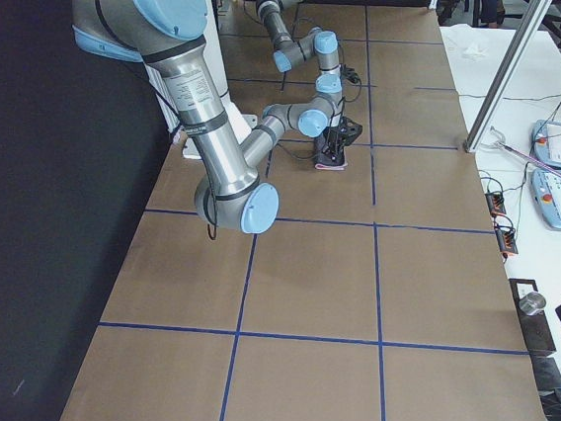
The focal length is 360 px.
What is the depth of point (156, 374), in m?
0.957
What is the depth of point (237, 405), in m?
0.916
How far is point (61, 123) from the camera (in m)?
0.927
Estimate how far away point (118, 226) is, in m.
1.292
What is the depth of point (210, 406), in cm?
91.3
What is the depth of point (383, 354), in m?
0.989
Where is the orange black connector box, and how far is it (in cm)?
(495, 201), 137.7 cm
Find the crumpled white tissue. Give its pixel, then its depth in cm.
(472, 52), 203.8 cm
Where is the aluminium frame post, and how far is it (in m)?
(530, 15), 1.020 m
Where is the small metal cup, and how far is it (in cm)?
(531, 303), 107.8 cm
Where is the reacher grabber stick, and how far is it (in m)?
(501, 143), 1.599 m
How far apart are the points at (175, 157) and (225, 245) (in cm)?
47.4
